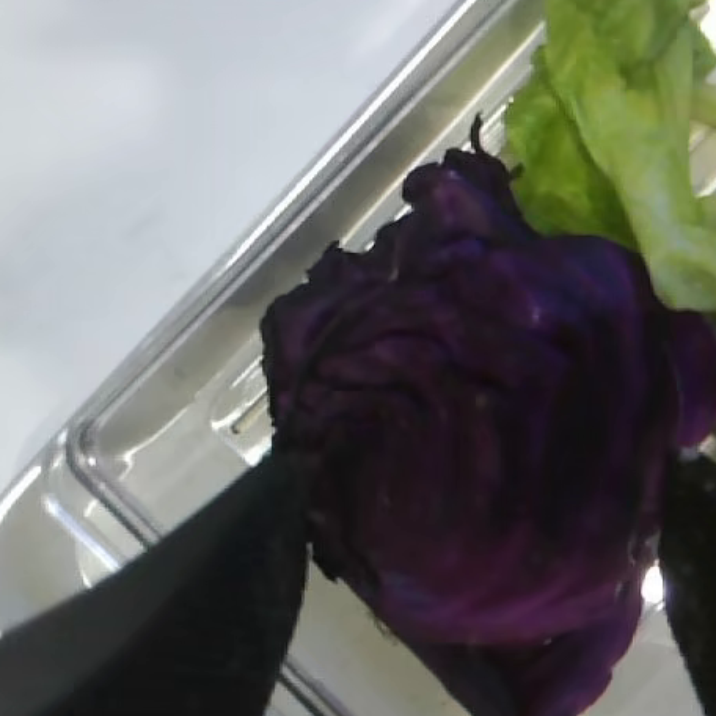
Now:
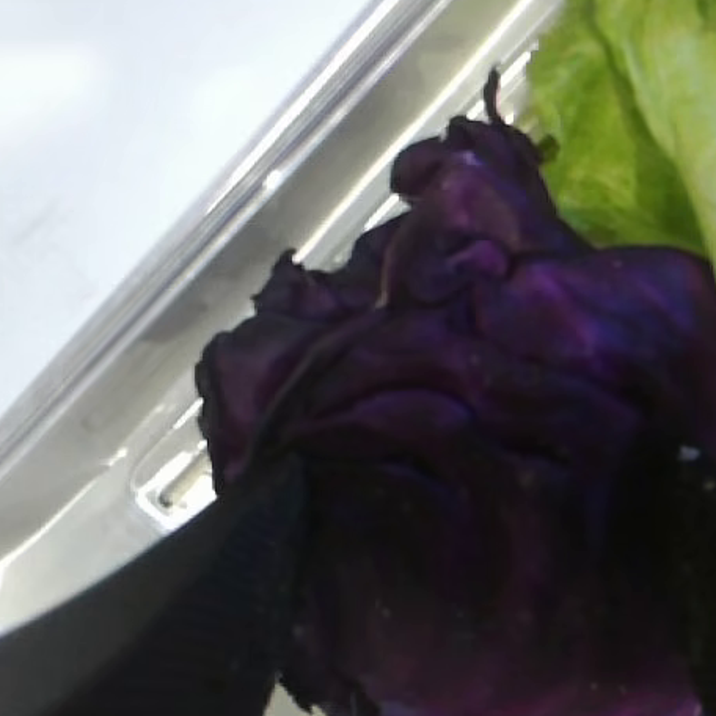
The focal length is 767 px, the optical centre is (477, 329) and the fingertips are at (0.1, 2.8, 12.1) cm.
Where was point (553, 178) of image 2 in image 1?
[520, 191]
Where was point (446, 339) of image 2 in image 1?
[436, 303]
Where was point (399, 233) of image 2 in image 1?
[406, 228]
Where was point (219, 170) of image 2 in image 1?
[285, 184]
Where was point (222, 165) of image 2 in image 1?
[288, 181]
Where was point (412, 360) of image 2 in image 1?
[412, 316]
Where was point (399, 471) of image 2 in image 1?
[397, 397]
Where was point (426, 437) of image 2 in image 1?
[418, 370]
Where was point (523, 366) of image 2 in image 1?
[487, 322]
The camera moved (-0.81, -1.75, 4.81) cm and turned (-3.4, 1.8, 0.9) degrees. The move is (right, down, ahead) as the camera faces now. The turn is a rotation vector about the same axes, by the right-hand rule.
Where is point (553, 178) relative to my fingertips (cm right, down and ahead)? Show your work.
In image 1: (520, 191)
Lens distortion: small
Without the rotation = (520, 191) rotated by (3.4, -1.8, -0.9) degrees = (494, 143)
Disparity in x = 494 - 553 = -59 px
Pixels from centre = 494 - 477 = 17 px
Depth = (focal length · move right - pixels from centre · move ahead) / disparity = (767 · (-0.81) - 17 · 4.81) / (-59) = (-621.27 - 81.77) / (-59) = -703.04 / (-59) = 11.9 cm
Right of the camera = (x - centre x) · depth / focal length = (553 - 477) · 11.9 / 767 = 1.2 cm
Down from the camera = (y - centre y) · depth / focal length = (178 - 329) · 11.9 / 767 = -2.3 cm
Offset = (right, down, depth) - fingertips = (1.2, -2.3, 11.9) - (0.1, 2.8, 12.1) = (1.1, -5.1, -0.2) cm
Between the fingers? no
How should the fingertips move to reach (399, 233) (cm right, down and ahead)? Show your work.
In image 1: (406, 228)
Lens distortion: small
Without the rotation = (406, 228) rotated by (3.4, -1.8, -0.9) degrees = (379, 182)
Disparity in y = 182 - 233 = -51 px
Pixels from centre = 182 - 329 = -147 px
Depth = (focal length · move down - pixels from centre · move ahead) / disparity = (767 · (-1.75) - (-147) · 4.81) / (-51) = (-1342.25 - (-707.07)) / (-51) = -635.18 / (-51) = 12.5 cm
Right of the camera = (x - centre x) · depth / focal length = (399 - 477) · 12.5 / 767 = -1.3 cm
Down from the camera = (y - centre y) · depth / focal length = (233 - 329) · 12.5 / 767 = -1.6 cm
Offset = (right, down, depth) - fingertips = (-1.3, -1.6, 12.5) - (0.1, 2.8, 12.1) = (-1.4, -4.4, 0.4) cm
Between the fingers? no
